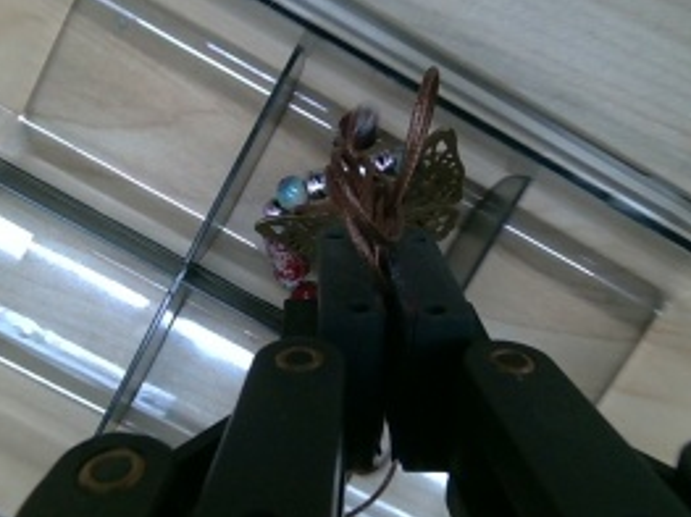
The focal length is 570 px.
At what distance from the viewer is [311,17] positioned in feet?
0.479

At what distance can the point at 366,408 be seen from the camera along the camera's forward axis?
8.2cm

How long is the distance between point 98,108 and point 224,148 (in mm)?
35

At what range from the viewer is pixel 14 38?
0.145 m

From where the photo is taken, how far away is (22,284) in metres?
0.157

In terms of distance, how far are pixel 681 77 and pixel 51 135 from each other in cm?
16.8

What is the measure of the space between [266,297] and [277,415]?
0.322 feet

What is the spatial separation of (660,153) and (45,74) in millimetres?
165

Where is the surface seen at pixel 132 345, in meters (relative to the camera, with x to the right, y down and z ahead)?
(-0.061, 0.025, 0.161)

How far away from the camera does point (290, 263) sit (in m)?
0.145

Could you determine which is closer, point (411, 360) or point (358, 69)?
point (411, 360)

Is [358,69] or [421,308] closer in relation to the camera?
[421,308]

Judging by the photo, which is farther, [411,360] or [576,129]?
[576,129]

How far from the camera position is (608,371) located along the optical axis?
0.545 ft

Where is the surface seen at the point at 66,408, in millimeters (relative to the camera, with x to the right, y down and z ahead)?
(-81, 44, 164)

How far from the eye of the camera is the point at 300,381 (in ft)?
0.224

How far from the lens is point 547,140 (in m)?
0.154
